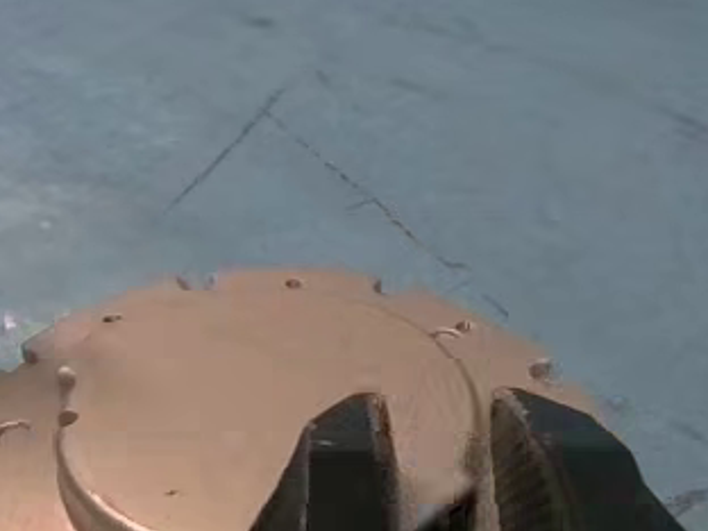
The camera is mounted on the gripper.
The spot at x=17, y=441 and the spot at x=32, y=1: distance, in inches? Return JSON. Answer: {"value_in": 10.7}
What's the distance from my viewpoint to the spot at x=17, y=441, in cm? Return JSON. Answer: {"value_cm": 12.1}
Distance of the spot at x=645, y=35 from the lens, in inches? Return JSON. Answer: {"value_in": 11.7}
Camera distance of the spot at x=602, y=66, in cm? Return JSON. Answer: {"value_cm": 28.4}
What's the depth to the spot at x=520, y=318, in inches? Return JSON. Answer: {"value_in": 8.1}
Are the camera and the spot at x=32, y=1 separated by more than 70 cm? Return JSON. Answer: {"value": false}
